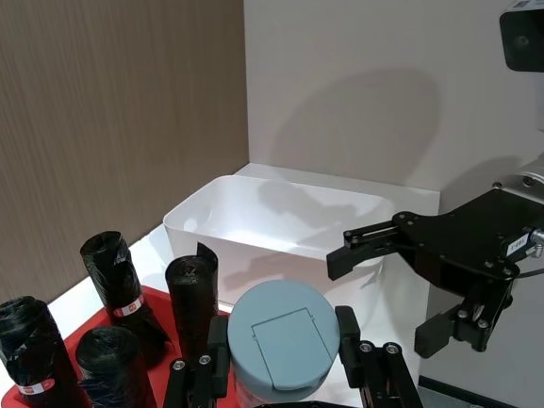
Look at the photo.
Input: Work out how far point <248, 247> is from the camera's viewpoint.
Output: approximately 45.7 cm
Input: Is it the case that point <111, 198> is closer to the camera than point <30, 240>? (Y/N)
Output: N
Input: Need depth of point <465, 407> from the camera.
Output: approximately 113.3 cm
